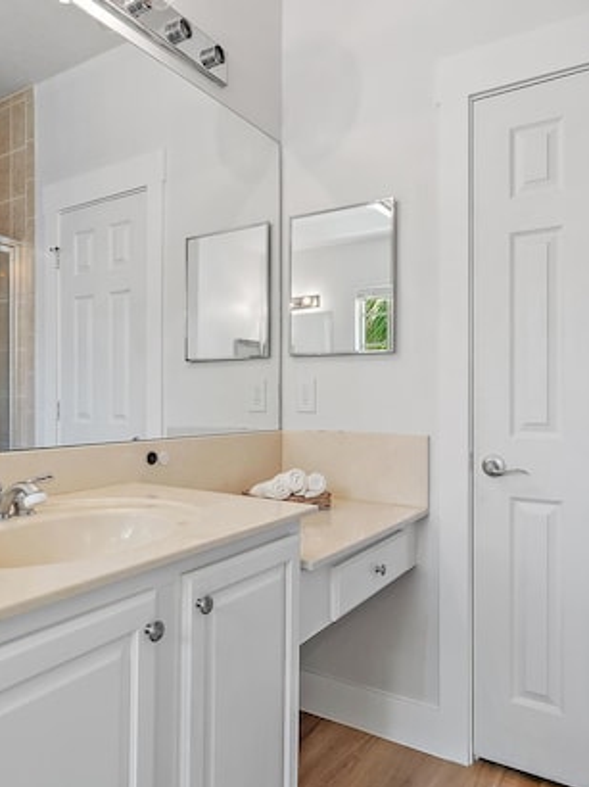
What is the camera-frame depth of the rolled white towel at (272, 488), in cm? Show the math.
Edge pixels: (248, 493), (289, 485)
Real span parallel to the image plane ~ 13.2 cm
Span in the image = sqrt((289 - 248)**2 + (493 - 485)**2) = 42 px
Focal length ~ 590 px
Depth = focal length * real span / span in the image = 590 * 13.2 / 42 = 185.4 cm
